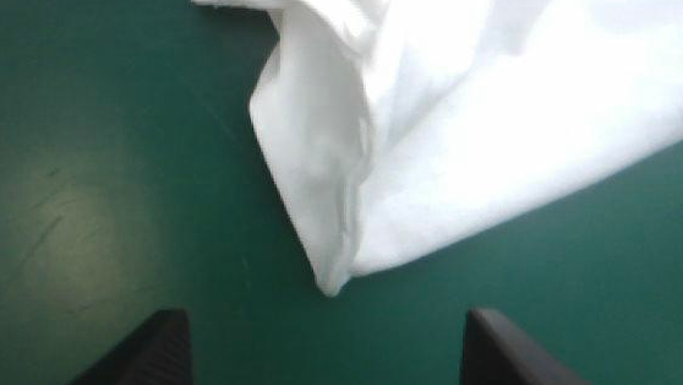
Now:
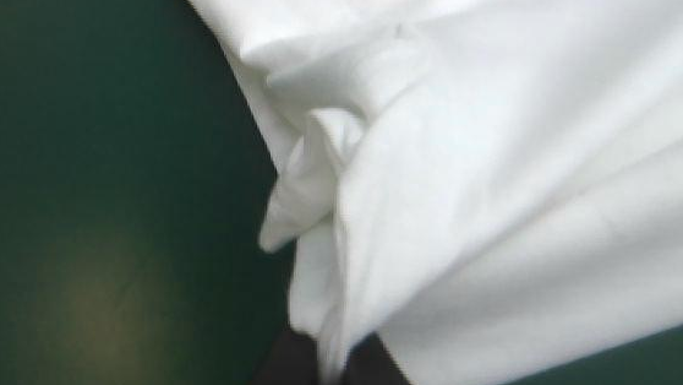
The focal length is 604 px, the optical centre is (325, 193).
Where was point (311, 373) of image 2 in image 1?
on the gripper
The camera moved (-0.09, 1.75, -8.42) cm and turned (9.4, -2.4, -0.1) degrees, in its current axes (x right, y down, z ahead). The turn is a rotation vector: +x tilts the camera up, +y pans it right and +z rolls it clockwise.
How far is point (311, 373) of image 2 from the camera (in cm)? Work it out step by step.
In image 1: it moves with the camera, so can't triangulate
Depth ~ 9.2 cm
